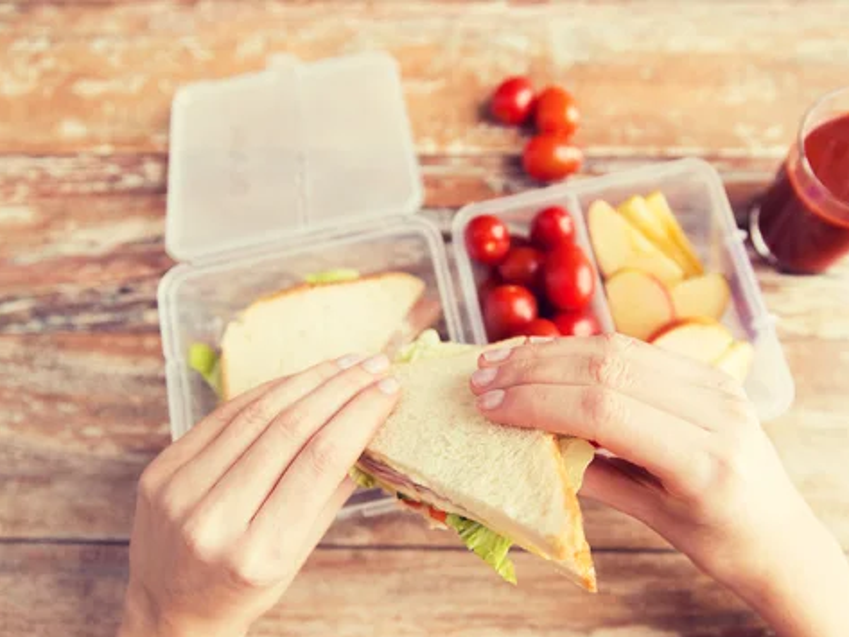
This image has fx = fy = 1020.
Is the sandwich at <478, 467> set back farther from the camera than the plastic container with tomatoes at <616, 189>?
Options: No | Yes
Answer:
No
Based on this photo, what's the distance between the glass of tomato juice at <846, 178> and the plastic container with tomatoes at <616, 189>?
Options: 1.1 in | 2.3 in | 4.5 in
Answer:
4.5 in
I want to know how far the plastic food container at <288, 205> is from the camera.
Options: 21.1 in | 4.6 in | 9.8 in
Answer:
21.1 in
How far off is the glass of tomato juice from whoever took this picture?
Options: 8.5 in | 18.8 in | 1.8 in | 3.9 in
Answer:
18.8 in
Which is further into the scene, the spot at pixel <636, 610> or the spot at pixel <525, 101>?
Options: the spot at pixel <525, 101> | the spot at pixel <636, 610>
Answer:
the spot at pixel <525, 101>
